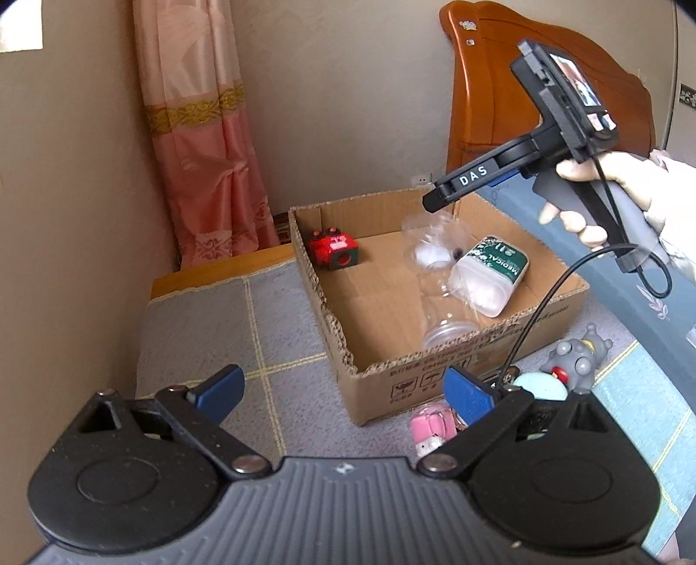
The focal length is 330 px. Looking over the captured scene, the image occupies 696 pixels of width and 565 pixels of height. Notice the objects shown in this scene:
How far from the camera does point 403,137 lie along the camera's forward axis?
106.0 cm

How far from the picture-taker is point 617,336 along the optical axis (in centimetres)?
29.6

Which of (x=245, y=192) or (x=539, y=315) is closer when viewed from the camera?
(x=539, y=315)

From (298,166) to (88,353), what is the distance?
902 millimetres

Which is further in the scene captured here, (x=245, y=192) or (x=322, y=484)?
(x=245, y=192)

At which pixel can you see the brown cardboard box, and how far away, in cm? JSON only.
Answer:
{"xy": [435, 383], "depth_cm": 24.0}

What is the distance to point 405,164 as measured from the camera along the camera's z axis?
3.735 feet

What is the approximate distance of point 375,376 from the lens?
19.9cm

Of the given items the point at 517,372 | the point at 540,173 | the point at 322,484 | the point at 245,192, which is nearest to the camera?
the point at 322,484

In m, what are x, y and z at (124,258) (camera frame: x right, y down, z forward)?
(-0.336, -0.050, 0.408)

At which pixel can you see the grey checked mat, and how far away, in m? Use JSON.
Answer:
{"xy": [209, 330], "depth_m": 0.324}

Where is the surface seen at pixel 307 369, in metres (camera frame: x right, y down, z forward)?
(-0.035, 0.072, 0.292)

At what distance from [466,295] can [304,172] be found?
865 millimetres

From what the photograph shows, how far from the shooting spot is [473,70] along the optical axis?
79.9cm

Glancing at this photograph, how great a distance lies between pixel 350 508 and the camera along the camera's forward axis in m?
0.05

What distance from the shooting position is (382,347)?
0.947ft

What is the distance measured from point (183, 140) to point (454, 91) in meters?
0.85

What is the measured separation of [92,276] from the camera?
302 mm

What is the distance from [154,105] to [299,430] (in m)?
0.64
